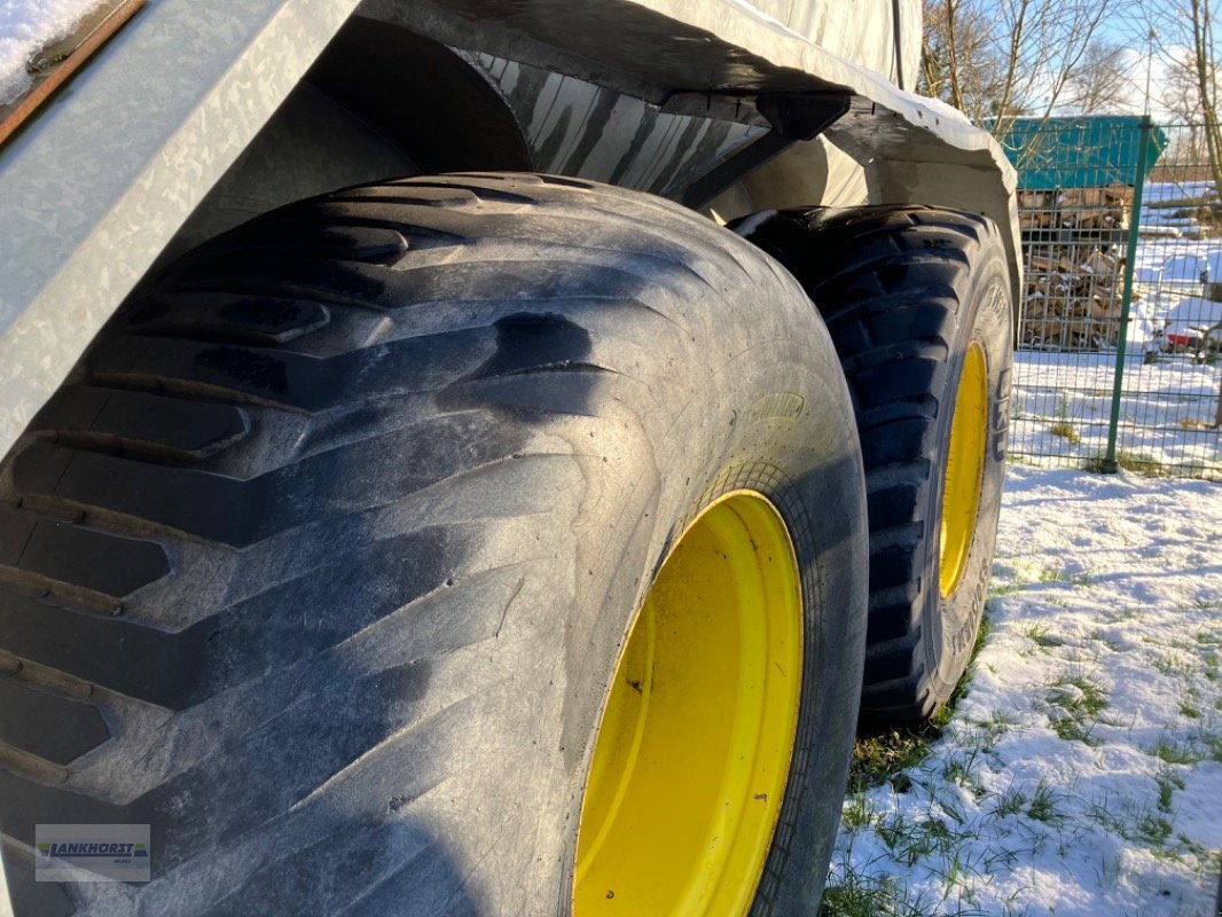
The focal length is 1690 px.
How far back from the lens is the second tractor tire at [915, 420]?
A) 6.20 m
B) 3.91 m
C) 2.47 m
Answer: B
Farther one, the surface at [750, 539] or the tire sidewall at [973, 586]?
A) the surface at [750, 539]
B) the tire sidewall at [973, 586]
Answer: B
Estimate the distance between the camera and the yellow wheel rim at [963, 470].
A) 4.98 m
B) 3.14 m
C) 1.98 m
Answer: A
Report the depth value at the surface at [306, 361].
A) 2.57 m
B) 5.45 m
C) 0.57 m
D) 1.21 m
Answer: A
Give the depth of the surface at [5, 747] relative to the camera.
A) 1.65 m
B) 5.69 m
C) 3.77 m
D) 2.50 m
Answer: D
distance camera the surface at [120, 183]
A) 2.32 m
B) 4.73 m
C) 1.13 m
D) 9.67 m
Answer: A
